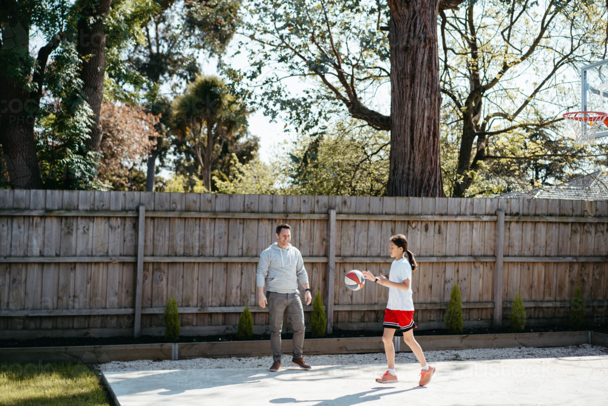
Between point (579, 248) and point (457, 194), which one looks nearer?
point (579, 248)

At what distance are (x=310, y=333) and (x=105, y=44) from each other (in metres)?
8.26

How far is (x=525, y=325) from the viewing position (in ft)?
26.4

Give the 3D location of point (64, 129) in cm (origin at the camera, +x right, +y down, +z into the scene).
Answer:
(-497, -151, 1023)

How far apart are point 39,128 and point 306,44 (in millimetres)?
6882

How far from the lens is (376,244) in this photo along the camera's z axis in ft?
25.0

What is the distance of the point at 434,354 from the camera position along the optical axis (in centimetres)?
708

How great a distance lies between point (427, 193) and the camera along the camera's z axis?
862 centimetres

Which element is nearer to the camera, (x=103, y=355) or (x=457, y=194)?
(x=103, y=355)

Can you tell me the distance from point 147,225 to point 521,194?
38.3ft

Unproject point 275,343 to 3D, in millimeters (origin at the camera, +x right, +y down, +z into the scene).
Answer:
(-343, 1667, 5867)

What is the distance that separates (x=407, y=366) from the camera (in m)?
6.19

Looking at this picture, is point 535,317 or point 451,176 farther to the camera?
point 451,176

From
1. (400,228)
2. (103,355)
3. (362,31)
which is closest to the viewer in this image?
(103,355)

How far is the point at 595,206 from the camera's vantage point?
8414mm

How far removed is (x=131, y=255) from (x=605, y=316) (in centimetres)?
775

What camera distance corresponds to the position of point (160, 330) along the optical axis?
6855 mm

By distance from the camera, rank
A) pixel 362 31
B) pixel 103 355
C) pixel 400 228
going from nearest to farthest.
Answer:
pixel 103 355, pixel 400 228, pixel 362 31

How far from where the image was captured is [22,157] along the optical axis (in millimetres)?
9820

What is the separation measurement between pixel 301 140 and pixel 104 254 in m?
12.0

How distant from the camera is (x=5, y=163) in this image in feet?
32.1

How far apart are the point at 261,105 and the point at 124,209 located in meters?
6.22

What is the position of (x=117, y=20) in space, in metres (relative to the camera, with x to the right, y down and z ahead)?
(-4.19, -4.09, 11.08)
